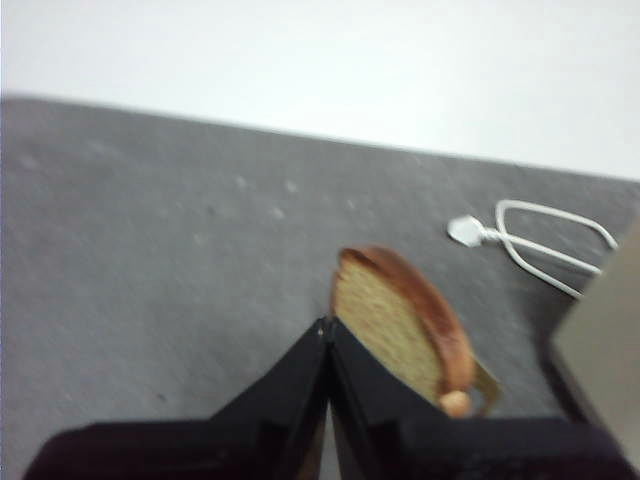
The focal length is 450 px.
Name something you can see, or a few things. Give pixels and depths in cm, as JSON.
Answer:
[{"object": "bread", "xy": [399, 322], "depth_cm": 23.5}, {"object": "toaster", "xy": [604, 350], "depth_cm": 33.6}]

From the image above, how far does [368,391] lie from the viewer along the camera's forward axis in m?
0.088

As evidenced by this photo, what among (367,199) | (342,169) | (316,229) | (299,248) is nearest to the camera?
(299,248)

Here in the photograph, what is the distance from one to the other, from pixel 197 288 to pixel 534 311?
1.102 ft

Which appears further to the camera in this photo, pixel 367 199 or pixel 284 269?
pixel 367 199

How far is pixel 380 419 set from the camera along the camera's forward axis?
7.8cm

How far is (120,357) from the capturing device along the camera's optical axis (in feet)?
1.072

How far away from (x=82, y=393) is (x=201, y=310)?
10.6 centimetres

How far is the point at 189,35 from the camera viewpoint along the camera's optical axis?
65.3 centimetres

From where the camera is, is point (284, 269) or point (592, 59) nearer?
point (284, 269)

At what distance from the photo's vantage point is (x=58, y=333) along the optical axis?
1.092ft

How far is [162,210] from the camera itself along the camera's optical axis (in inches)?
19.17

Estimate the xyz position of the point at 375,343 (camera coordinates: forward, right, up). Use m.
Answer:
(0.253, 0.027, -0.057)

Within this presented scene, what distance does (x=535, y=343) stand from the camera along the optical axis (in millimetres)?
429

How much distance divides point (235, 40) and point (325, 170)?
0.231 m

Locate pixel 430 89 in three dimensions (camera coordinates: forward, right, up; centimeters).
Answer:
(73.3, 16.6, 24.4)

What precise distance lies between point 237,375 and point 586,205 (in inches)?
25.15

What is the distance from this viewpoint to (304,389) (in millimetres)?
90
